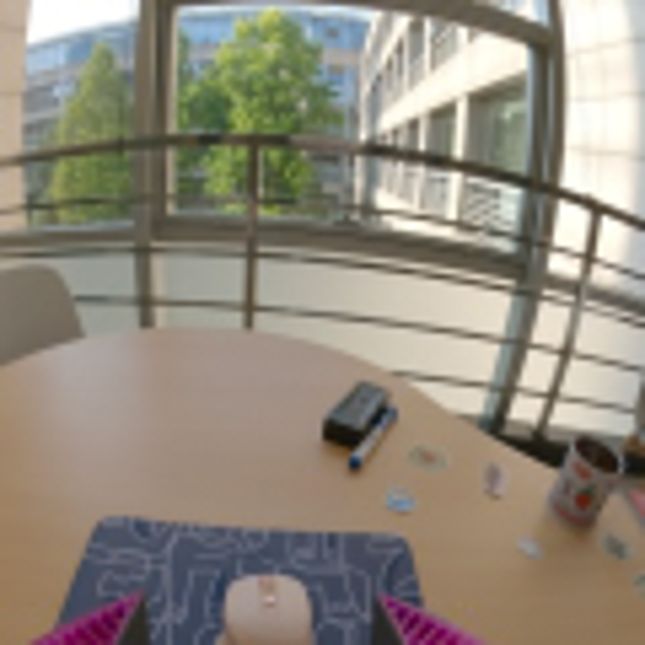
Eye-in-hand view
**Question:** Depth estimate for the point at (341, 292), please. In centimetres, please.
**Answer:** 180.2cm from the camera.

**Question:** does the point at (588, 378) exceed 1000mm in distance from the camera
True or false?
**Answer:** True

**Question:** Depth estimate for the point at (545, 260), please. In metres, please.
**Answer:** 1.719m or so.

